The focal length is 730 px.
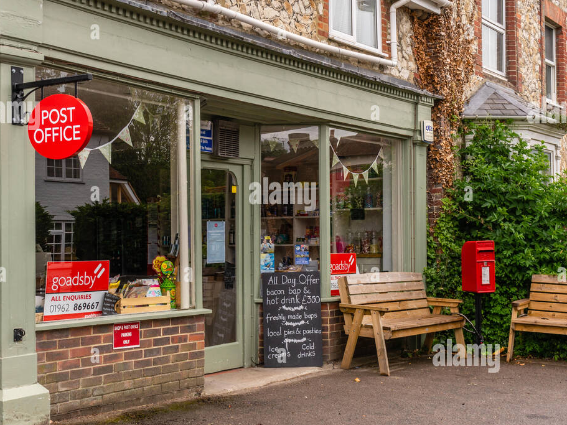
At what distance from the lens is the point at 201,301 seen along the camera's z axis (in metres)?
7.21

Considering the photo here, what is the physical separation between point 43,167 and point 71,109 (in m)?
0.88

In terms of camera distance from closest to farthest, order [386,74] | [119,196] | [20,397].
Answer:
1. [20,397]
2. [119,196]
3. [386,74]

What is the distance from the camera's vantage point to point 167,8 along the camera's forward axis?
22.5 feet

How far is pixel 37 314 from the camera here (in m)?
5.88

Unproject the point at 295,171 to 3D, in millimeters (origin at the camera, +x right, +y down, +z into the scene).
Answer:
(147, -512, 9157)

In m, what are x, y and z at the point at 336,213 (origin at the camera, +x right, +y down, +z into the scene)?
(0.68, 0.01, 9.42)

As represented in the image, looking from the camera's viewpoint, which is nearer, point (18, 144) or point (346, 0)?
point (18, 144)

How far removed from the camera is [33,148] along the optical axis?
5.67 meters

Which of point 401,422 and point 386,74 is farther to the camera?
point 386,74

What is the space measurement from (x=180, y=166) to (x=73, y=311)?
1780 mm

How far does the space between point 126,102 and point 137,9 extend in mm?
820

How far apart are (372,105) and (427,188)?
1713 mm

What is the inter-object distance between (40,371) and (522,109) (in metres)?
8.03

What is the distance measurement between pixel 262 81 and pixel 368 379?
347 cm

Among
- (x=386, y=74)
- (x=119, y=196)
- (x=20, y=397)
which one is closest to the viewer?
(x=20, y=397)

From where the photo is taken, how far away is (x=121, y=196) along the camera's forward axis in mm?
6685

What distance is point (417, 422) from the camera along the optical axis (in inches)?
244

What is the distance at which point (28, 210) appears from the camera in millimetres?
5666

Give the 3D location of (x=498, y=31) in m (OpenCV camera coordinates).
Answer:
(3.66, -3.09, 12.54)

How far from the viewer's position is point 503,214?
32.6 feet

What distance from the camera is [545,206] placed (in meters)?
9.82

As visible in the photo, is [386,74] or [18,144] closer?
[18,144]
